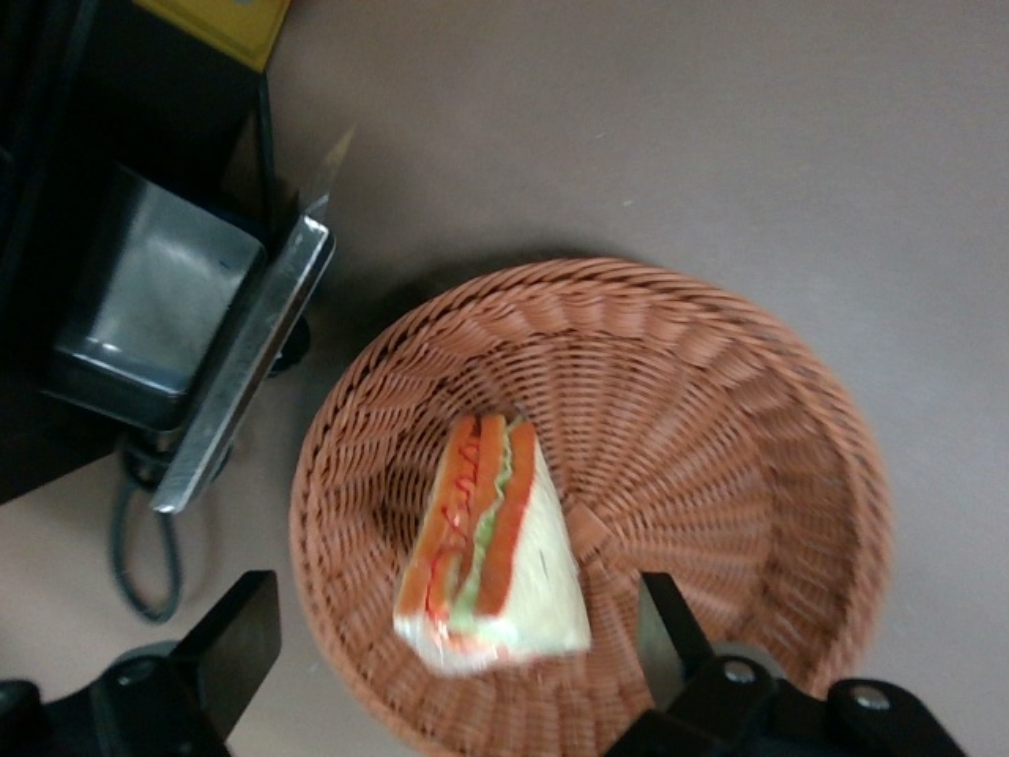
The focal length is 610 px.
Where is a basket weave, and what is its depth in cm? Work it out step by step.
Location: (713, 461)
Edge pixels: (298, 581), (864, 427)
Size in pixels = √((864 − 298)² + (581 − 427)²) = 587 px
Actual size ≈ 28.7 cm
Depth = focal length × actual size ÷ size in pixels = 610 × 28.7 ÷ 587 = 29.8 cm
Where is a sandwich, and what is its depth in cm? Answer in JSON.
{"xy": [489, 598], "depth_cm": 23.2}
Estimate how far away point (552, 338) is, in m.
0.321
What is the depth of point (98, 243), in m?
0.261
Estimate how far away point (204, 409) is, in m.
0.270
